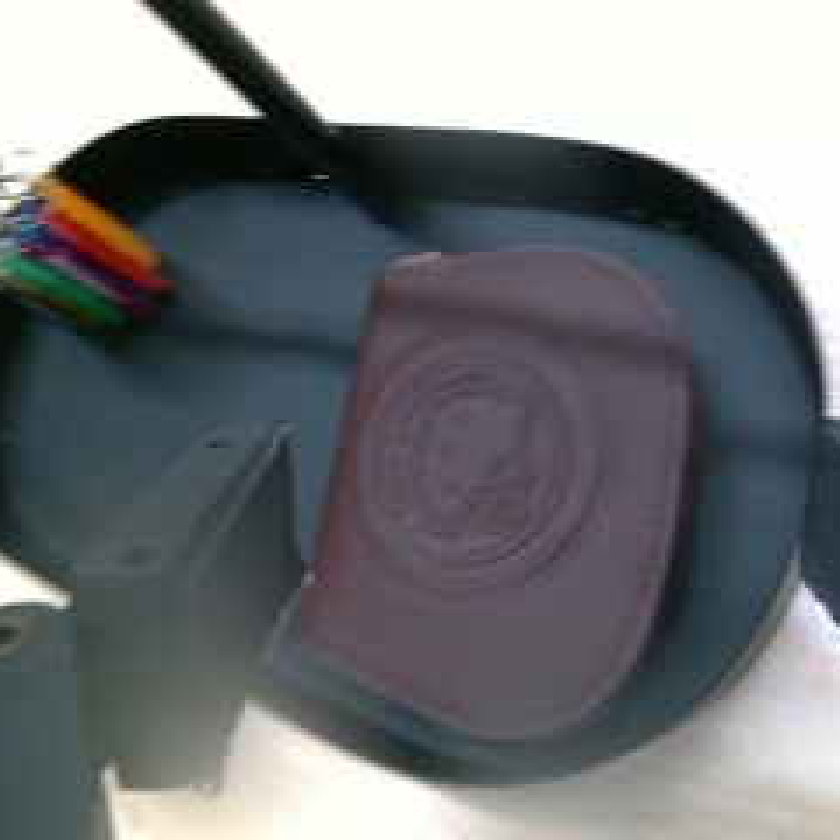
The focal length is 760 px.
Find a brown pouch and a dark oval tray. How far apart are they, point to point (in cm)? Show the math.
Brown pouch: at (512, 491), depth ≈ 18.0 cm
Dark oval tray: at (68, 414), depth ≈ 27.4 cm
Gap in the image plane ≈ 15.8 cm
Depth gap = 27.4 - 18.0 = 9.4 cm
Total distance = √(gap in the image plane² + depth gap²) = √(15.8² + 9.4²) = 18.4 cm
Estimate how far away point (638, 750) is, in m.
0.16
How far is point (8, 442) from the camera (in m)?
0.28
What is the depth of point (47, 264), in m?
0.24
